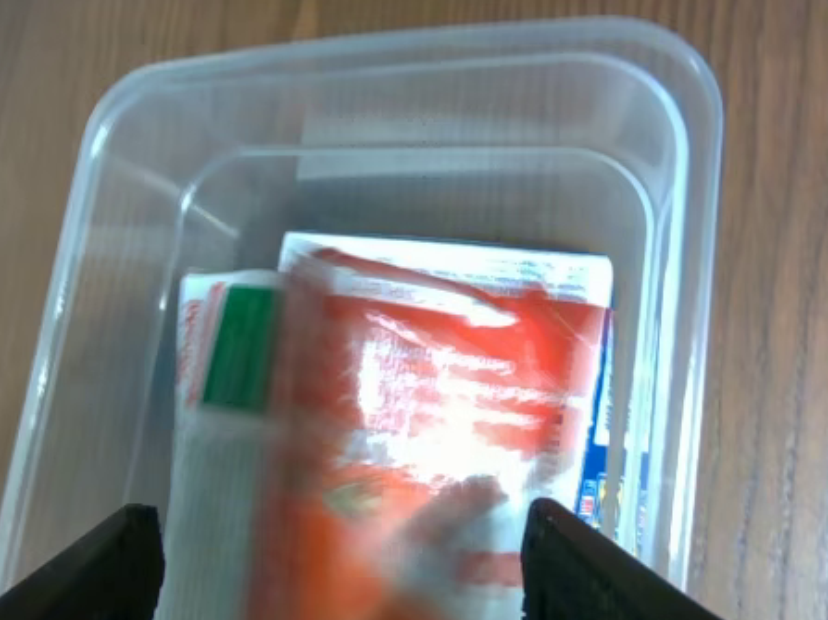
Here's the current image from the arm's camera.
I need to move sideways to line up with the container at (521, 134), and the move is 7 cm to the right.
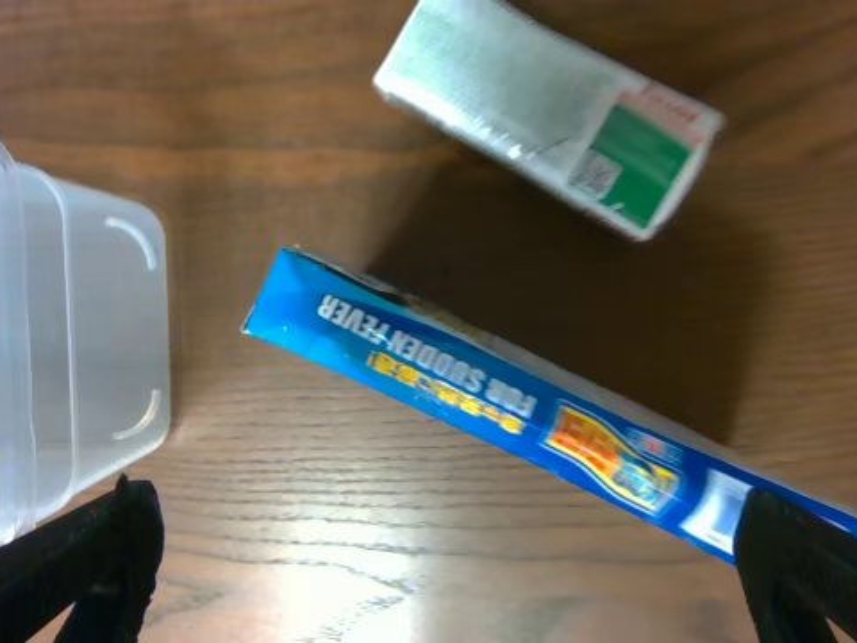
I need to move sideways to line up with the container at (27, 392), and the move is 13 cm to the left.
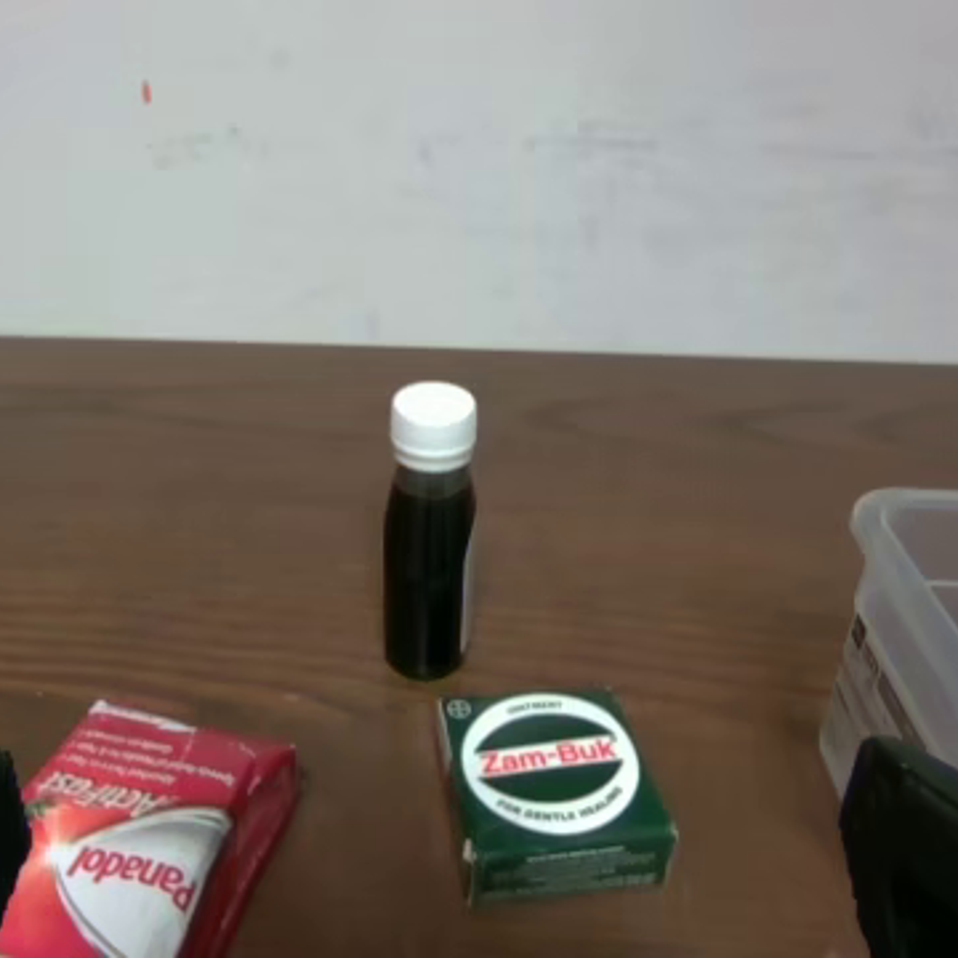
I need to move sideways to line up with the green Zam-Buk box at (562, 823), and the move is 5 cm to the right.
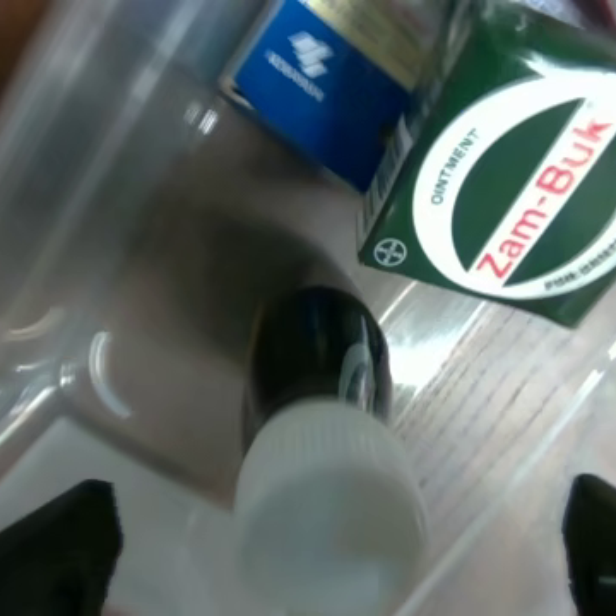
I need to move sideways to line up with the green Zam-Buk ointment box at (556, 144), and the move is 5 cm to the right.
